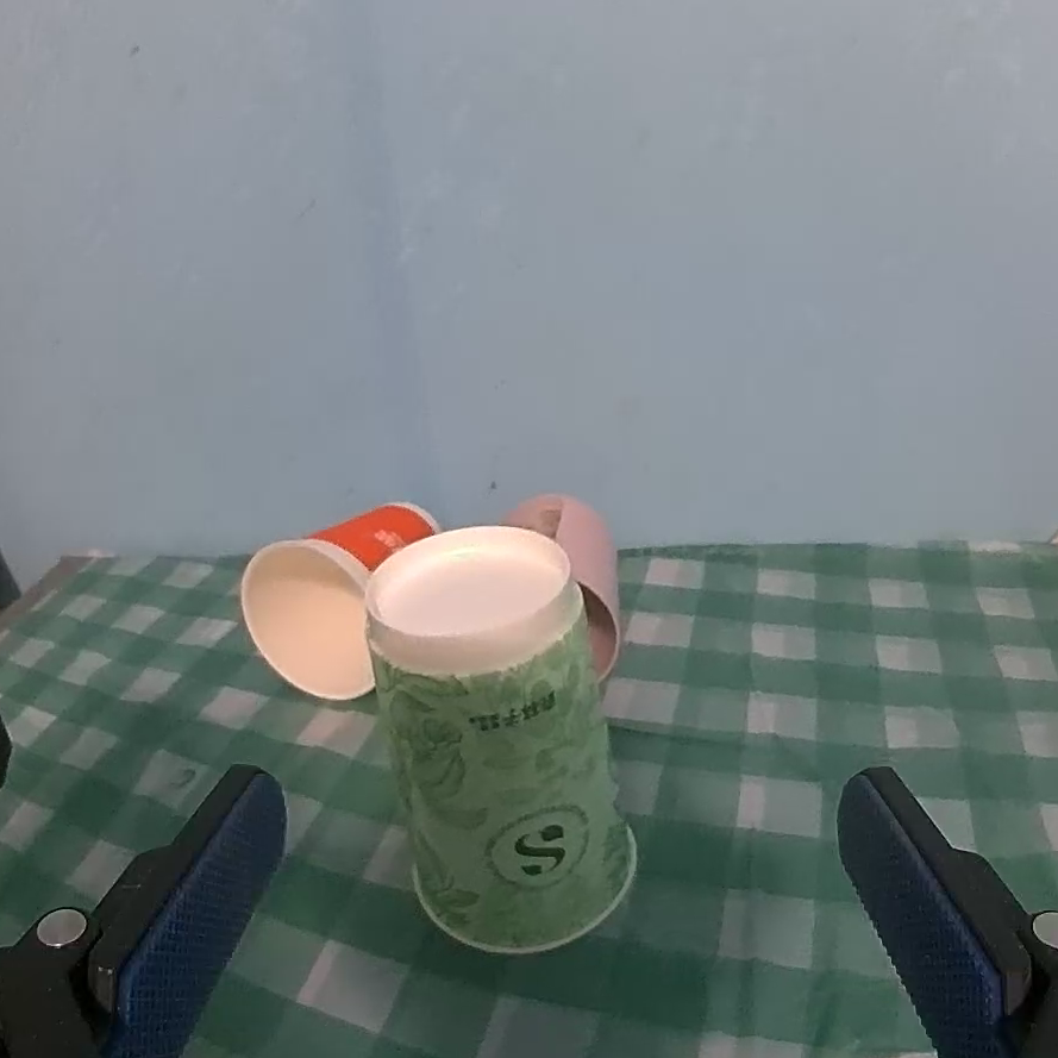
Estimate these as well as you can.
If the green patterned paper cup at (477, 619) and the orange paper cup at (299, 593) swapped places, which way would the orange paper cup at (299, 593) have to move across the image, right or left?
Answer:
right
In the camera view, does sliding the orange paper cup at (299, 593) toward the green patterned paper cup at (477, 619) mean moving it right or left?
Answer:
right
